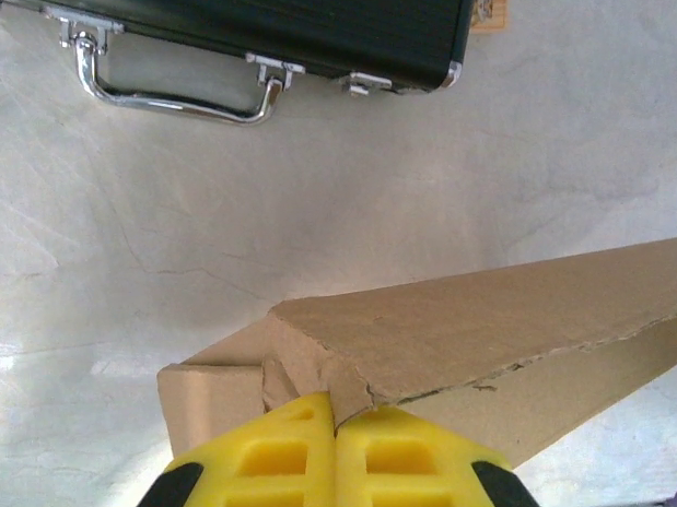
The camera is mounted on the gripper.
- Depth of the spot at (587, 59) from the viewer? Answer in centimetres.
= 36.2
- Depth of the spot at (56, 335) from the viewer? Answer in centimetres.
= 25.8
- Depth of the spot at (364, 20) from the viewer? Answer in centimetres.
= 21.5
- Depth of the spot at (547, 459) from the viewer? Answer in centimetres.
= 48.9
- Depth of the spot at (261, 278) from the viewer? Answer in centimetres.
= 30.0
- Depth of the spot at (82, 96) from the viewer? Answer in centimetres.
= 23.2
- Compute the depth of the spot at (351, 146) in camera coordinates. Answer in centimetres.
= 30.1
